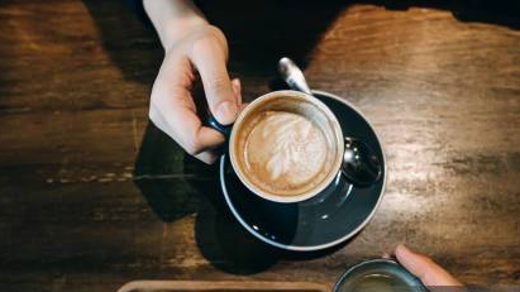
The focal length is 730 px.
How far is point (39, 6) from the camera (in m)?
0.737
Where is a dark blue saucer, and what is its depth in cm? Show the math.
Location: (316, 210)
Edges: (251, 233), (382, 154)
Span in pixels = sqrt((382 - 251)^2 + (233 - 154)^2) = 153 px
True span: about 14.2 cm
Depth = focal length * true span / span in pixels = 730 * 14.2 / 153 = 67.8 cm
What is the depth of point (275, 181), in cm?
65.6
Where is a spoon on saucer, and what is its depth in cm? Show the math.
Location: (354, 148)
Edges: (281, 58), (373, 182)
Span in pixels = sqrt((373 - 281)^2 + (182 - 58)^2) = 154 px
True span: about 14.2 cm
Depth = focal length * true span / span in pixels = 730 * 14.2 / 154 = 67.3 cm
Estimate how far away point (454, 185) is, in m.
0.706
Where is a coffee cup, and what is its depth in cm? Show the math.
Location: (285, 146)
Edges: (210, 124), (342, 157)
Span in pixels = sqrt((342 - 210)^2 + (157 - 124)^2) = 136 px
True span: about 12.2 cm
Depth = focal length * true span / span in pixels = 730 * 12.2 / 136 = 65.5 cm
